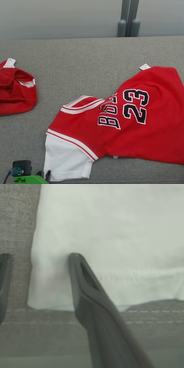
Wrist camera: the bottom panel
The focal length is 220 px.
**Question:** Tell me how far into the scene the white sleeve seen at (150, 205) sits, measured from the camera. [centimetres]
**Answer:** 11.3

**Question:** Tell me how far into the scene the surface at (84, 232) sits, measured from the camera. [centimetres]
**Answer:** 10.4

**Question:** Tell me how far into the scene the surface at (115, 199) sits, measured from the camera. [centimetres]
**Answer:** 10.6

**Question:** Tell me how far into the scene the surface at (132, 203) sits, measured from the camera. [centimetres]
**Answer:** 11.0

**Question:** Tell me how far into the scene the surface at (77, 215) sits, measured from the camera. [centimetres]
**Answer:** 10.0

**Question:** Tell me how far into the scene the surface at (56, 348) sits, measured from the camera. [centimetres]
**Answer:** 11.9

